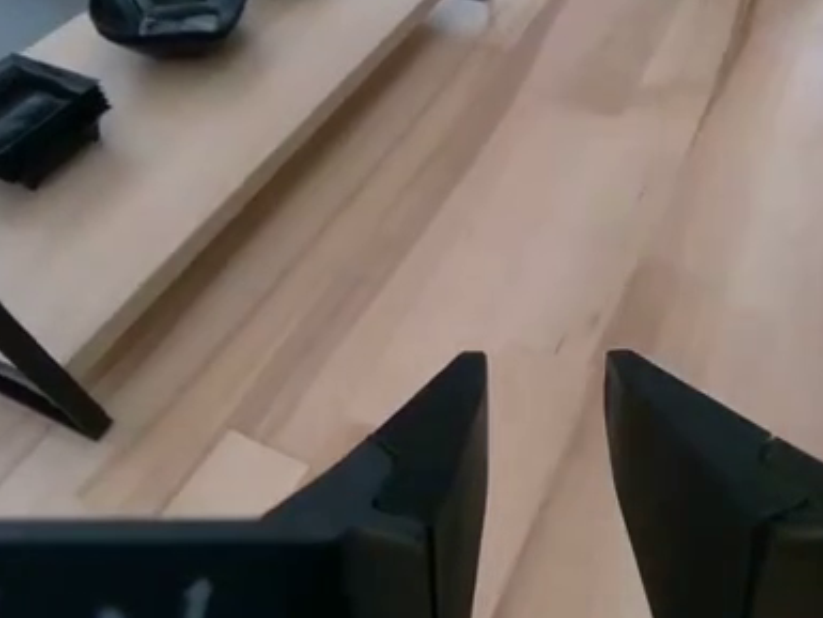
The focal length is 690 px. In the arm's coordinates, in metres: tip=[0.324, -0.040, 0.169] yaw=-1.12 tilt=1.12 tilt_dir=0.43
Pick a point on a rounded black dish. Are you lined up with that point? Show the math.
Rounded black dish: pixel (167, 1)
Going straight down, the gripper lands: below the picture
Error right in the picture: about -0.192 m
Error up in the picture: about 0.323 m
Picture right, in the arm's axes = (cos(yaw), sin(yaw)) = (cos(-1.12), sin(-1.12)) = (0.436, -0.900)
Picture up, in the arm's axes = (-sin(yaw), cos(yaw)) = (0.900, 0.436)
Move = error right * picture right + error up * picture up = -0.192 * (0.436, -0.900) + 0.323 * (0.900, 0.436) = (0.207, 0.314) m
New position = tip + move = (0.324, -0.040) + (0.207, 0.314) = (0.531, 0.274) m
Distance to move = sqrt(0.207^2 + 0.314^2) = 0.376 m
Lined up (within 0.02 m)? 0.376 >= 0.02, so no
